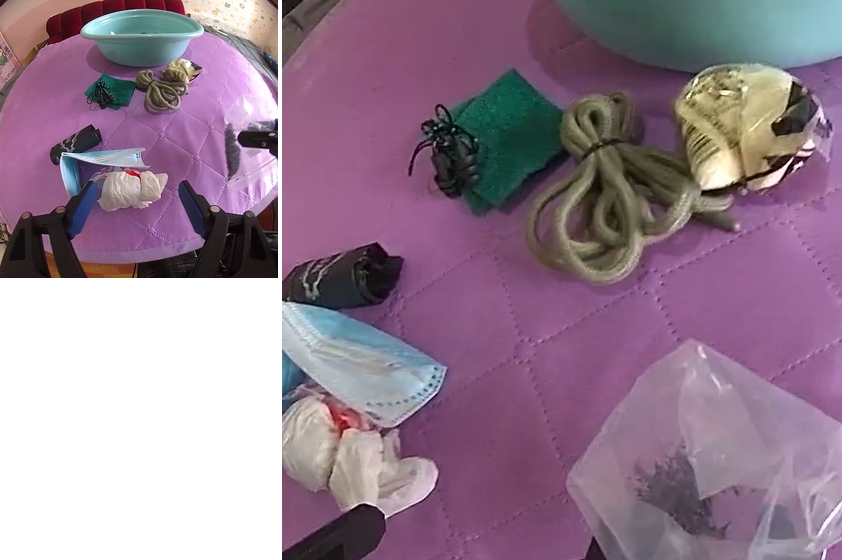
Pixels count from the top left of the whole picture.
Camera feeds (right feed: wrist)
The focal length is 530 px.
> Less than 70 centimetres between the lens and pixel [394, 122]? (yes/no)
Yes
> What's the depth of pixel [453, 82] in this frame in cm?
32.8 centimetres
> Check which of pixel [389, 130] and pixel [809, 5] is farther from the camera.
Pixel [389, 130]
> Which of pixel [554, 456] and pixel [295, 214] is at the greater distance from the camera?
Pixel [295, 214]
